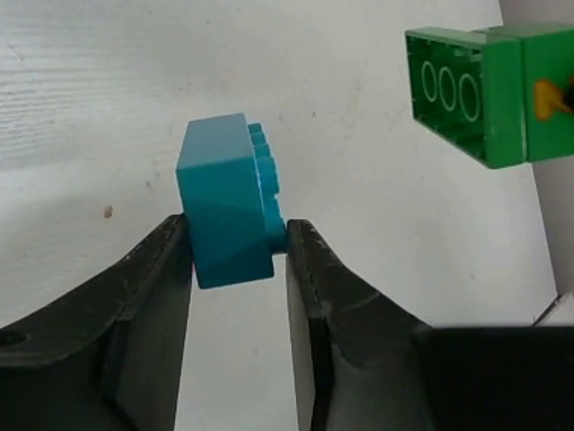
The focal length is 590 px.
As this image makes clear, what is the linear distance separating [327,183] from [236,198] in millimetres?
232

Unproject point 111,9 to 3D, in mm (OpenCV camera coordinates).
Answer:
(-78, -91, 253)

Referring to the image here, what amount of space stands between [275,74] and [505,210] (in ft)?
1.16

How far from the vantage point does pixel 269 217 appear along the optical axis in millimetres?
143

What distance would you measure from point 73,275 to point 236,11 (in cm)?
17.1

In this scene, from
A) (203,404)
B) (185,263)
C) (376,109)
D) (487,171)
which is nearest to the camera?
(185,263)

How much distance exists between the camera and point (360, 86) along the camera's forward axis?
0.41 meters

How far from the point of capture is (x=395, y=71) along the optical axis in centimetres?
45.1

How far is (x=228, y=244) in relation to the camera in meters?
0.14

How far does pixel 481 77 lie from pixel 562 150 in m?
0.03

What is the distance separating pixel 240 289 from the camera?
0.30 m

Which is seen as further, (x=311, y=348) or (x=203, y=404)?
(x=203, y=404)

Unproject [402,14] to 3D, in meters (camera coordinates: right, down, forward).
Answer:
(0.095, -0.164, 0.474)

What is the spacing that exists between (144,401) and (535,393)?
2.58 inches

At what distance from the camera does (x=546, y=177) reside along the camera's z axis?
711mm

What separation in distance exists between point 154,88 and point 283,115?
0.09 m

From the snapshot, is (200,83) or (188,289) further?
(200,83)

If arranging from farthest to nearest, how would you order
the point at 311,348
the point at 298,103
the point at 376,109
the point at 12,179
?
the point at 376,109 → the point at 298,103 → the point at 12,179 → the point at 311,348

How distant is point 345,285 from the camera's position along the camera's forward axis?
10.0 centimetres

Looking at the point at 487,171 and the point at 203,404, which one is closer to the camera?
the point at 203,404

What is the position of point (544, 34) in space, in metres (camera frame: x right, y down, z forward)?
(0.062, -0.043, 0.140)

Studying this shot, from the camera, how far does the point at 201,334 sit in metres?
0.28

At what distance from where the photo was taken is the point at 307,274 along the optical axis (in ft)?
0.34
